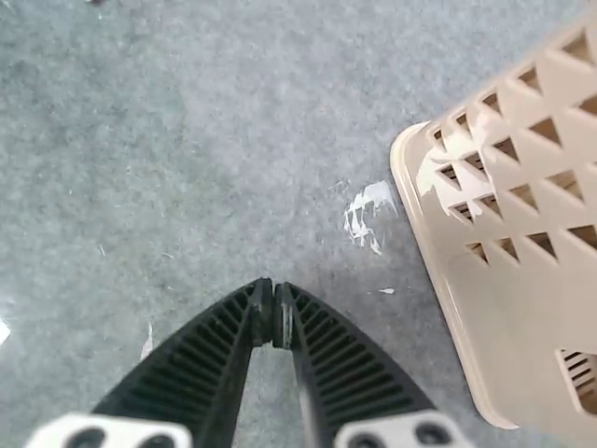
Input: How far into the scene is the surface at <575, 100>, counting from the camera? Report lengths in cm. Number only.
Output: 11
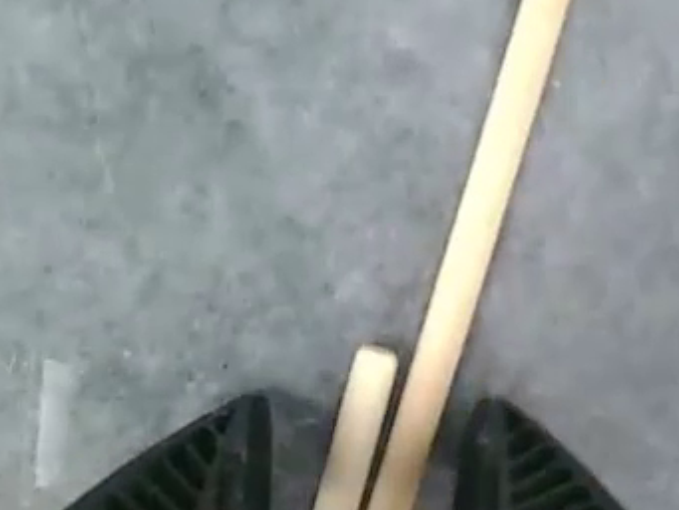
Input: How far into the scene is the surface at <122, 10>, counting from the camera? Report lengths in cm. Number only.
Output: 11
